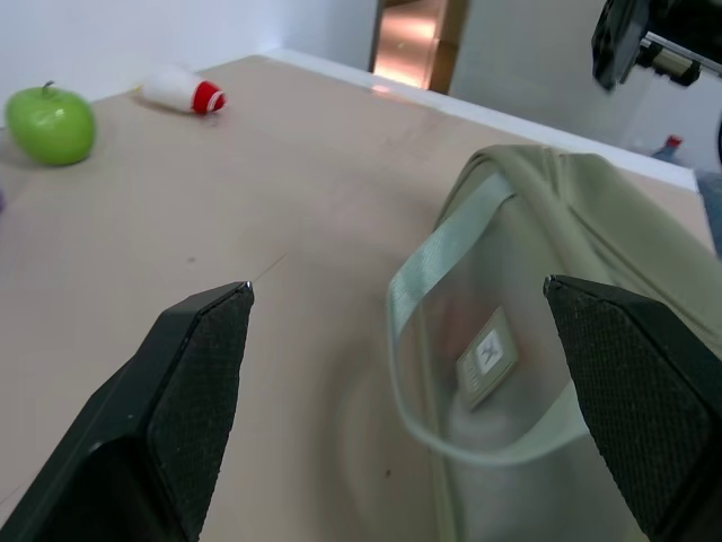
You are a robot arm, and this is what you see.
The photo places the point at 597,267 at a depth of 18.5 centimetres.
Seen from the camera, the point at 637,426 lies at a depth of 7.0 centimetres.
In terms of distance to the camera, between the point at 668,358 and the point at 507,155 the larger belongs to the point at 507,155.
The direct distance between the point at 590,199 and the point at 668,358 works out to 21.4 centimetres.
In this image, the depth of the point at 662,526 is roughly 6.5 centimetres.
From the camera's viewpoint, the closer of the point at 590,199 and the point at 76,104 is the point at 590,199.
